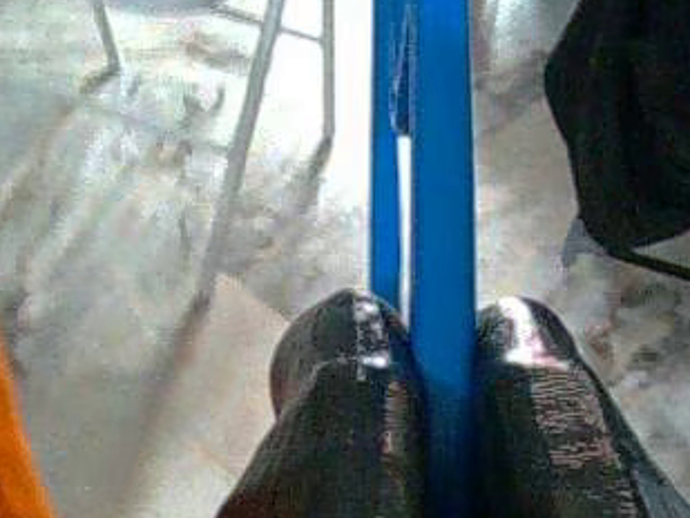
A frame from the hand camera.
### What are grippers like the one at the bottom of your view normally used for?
Grasping and holding objects

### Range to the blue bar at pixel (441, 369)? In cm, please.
About 7.8 centimeters.

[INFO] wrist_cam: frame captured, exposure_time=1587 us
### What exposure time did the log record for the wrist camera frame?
The log recorded an exposure time of 1587 us.

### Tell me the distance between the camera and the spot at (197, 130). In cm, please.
The depth is 133.3 centimeters.

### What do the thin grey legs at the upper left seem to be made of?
They seem to be made of metal.

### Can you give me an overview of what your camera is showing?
I'm looking down at a pale, mottled floor with thin metal legs and their shadows on the left. A blue upright bar runs down the middle between two dark, shiny gripper fingers. There is something black on the right and a bit of orange at the lower left edge.

